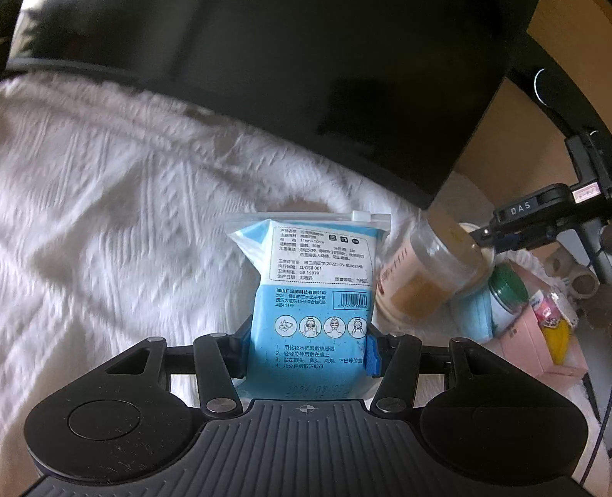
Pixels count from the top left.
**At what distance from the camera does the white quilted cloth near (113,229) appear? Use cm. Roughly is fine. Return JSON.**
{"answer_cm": 17}

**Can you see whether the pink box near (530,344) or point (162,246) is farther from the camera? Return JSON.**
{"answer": "pink box near (530,344)"}

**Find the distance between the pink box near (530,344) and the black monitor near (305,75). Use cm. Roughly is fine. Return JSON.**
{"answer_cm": 41}

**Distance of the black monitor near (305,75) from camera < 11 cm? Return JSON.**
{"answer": false}

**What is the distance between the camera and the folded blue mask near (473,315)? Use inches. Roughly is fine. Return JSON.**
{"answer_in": 11}

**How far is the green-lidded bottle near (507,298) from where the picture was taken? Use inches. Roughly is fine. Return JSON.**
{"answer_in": 11}

